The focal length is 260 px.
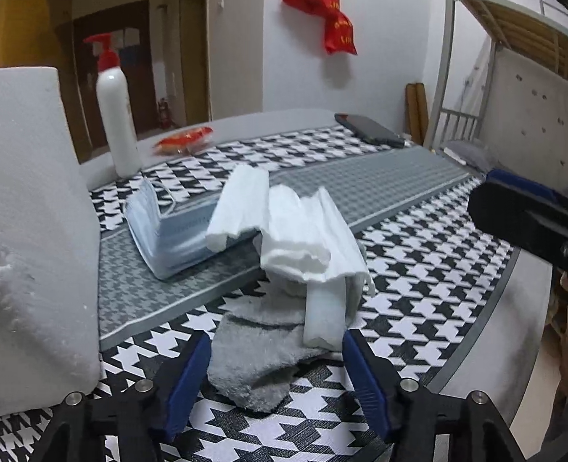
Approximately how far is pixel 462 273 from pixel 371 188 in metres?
0.133

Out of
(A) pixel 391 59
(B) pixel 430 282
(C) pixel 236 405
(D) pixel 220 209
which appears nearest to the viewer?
(C) pixel 236 405

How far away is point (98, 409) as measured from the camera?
0.169ft

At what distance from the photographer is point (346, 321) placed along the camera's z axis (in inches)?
5.38

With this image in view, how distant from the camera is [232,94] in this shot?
1.529m

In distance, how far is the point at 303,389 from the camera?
109mm

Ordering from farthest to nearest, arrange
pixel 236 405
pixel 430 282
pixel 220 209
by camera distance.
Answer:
pixel 430 282, pixel 220 209, pixel 236 405

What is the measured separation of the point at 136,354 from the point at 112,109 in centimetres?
27.0

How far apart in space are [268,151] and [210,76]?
1.841 m

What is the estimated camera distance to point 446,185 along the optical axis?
11.97 inches

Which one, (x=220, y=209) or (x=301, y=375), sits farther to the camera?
(x=220, y=209)

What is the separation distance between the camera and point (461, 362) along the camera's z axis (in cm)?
11.6

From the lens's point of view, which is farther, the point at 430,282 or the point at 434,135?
the point at 434,135

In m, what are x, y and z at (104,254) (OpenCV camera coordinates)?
(-0.149, 0.015, 0.178)

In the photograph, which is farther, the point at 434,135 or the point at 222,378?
the point at 434,135

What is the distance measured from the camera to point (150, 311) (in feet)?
0.459

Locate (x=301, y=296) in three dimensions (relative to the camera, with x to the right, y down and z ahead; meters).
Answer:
(0.010, 0.036, 0.140)

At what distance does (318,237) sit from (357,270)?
0.028m

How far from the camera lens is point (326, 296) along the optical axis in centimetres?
12.3

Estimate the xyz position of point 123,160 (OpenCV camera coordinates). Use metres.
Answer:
(-0.198, -0.095, 0.272)

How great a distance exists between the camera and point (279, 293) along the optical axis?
147 millimetres

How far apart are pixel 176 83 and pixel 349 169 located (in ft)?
10.083

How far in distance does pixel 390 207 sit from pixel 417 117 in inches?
88.31
